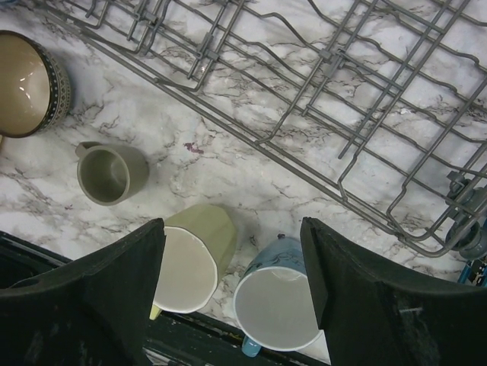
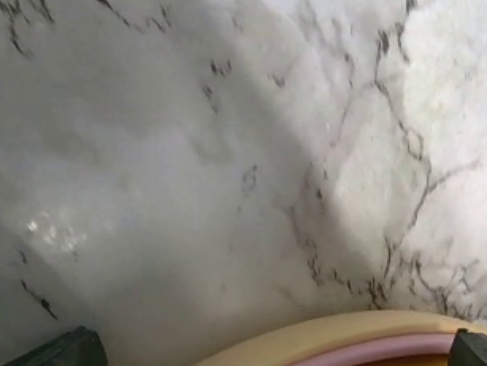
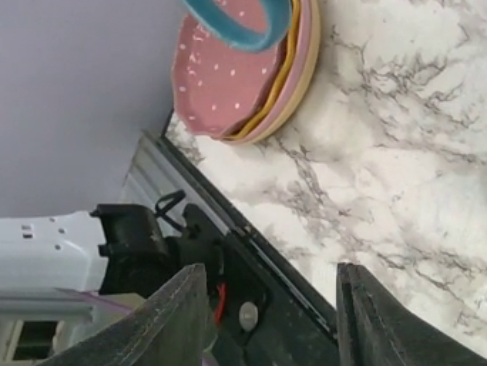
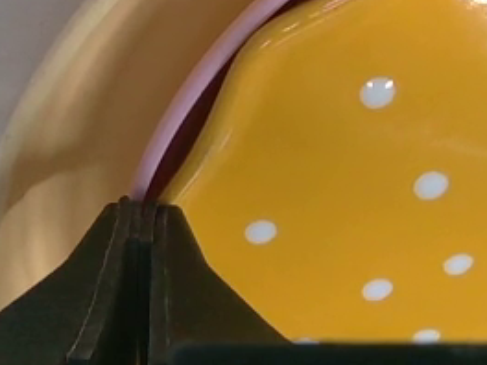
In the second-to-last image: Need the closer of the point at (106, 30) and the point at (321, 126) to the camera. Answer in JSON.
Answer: {"value": "point at (321, 126)"}
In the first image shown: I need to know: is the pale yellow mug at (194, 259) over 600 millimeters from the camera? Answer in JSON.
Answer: {"value": false}
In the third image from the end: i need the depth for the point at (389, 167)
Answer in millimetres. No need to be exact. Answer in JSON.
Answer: {"value_mm": 163}
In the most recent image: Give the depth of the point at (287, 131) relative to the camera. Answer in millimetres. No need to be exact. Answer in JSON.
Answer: {"value_mm": 157}
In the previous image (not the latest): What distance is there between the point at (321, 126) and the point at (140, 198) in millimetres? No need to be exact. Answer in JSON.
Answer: {"value_mm": 371}
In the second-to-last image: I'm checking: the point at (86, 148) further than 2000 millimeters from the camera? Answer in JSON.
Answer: {"value": false}
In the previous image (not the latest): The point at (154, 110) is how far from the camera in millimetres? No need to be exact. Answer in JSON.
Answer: {"value_mm": 842}
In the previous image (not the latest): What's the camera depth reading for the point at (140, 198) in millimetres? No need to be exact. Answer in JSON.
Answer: {"value_mm": 826}
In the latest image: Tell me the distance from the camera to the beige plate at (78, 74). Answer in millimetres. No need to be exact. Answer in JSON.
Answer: {"value_mm": 140}
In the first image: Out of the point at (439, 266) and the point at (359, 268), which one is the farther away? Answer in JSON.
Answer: {"value": "point at (439, 266)"}
